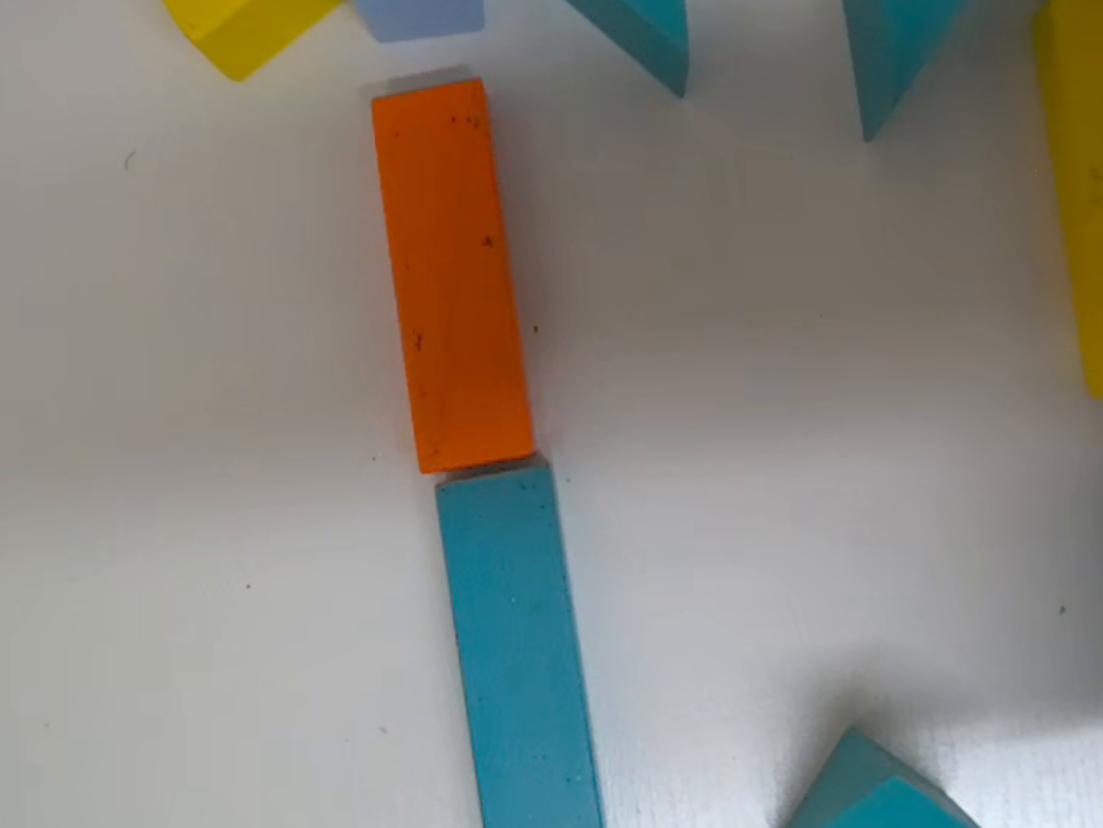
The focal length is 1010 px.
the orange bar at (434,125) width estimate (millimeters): 29
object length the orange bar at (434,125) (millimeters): 88
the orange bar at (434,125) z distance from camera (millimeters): 250
